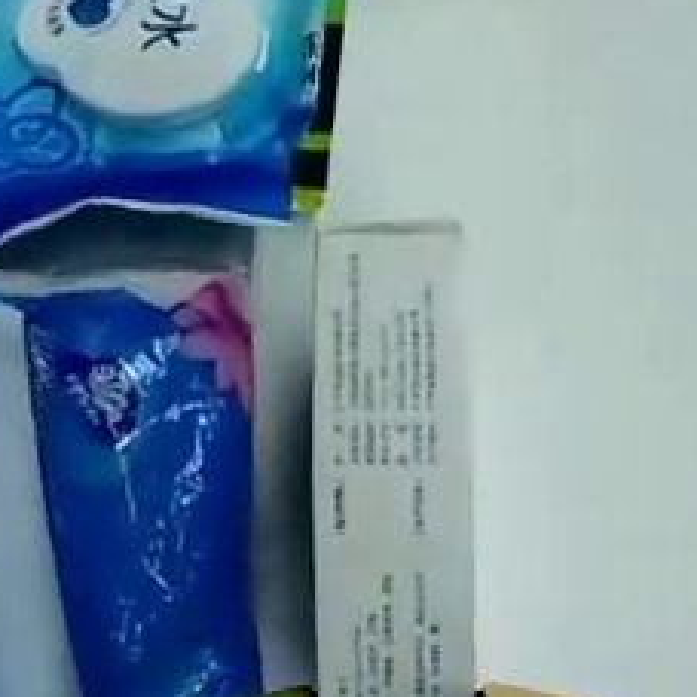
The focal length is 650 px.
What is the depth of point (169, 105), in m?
0.138
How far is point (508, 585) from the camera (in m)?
0.172
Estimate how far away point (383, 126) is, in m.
0.187
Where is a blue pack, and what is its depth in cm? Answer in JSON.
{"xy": [132, 62], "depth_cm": 13.7}
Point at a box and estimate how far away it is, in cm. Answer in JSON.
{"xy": [389, 377], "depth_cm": 11.2}
